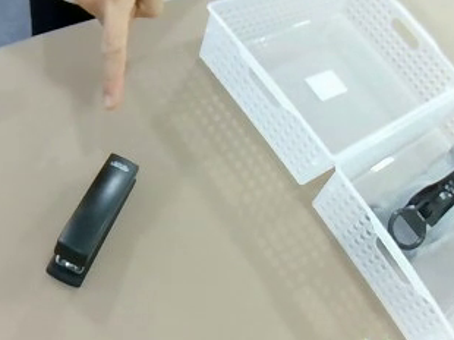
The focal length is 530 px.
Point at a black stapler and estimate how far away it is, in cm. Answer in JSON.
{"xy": [82, 236], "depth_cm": 41.0}
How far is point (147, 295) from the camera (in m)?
0.457
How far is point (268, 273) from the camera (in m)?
0.495
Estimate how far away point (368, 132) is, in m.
0.608
